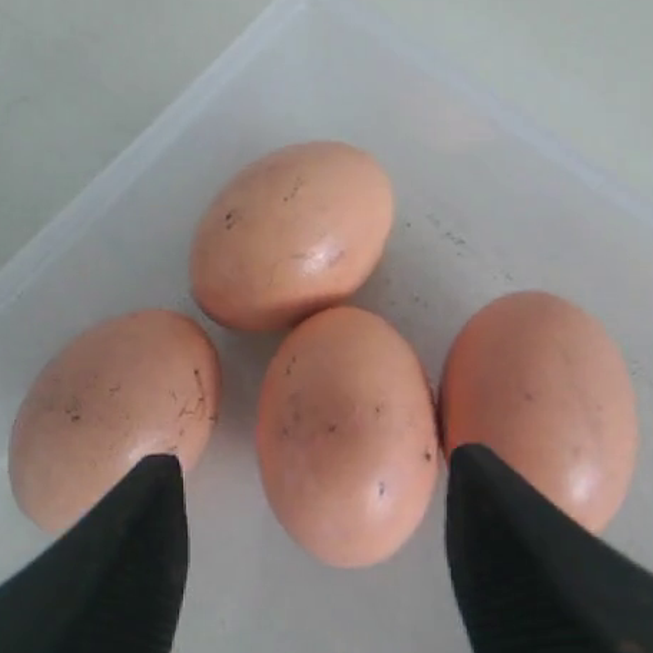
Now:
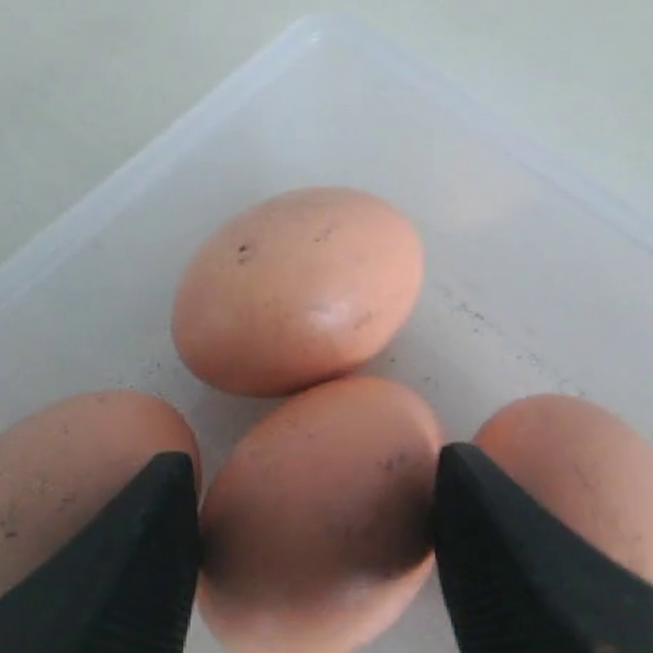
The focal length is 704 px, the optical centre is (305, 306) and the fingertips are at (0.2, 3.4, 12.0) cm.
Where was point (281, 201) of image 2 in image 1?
[262, 166]
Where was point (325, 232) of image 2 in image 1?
[293, 191]
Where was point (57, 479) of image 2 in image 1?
[107, 376]
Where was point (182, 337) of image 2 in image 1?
[195, 288]
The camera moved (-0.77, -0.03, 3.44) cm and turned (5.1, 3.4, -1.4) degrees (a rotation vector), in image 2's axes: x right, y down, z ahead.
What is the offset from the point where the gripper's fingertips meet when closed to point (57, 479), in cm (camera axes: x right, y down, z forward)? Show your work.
Match in image 1: (107, 376)
Lens distortion: small
Without the rotation = (107, 376) rotated by (-5.1, -3.4, 1.4) degrees = (56, 436)
Disparity in y = 436 - 479 = -43 px
Pixels from centre = 436 - 306 = 130 px
Depth = (focal length * move down - pixels from centre * move ahead) / disparity = (704 * (-0.03) - 130 * 3.44) / (-43) = (-21.12 - 447.2) / (-43) = -468.32 / (-43) = 10.9 cm
Right of the camera = (x - centre x) * depth / focal length = (57 - 305) * 10.9 / 704 = -3.8 cm
Down from the camera = (y - centre y) * depth / focal length = (479 - 306) * 10.9 / 704 = 2.7 cm
Offset = (right, down, depth) - fingertips = (-3.8, 2.7, 10.9) - (0.2, 3.4, 12.0) = (-4.0, -0.7, -1.1) cm
Is that point where the fingertips would close? maybe
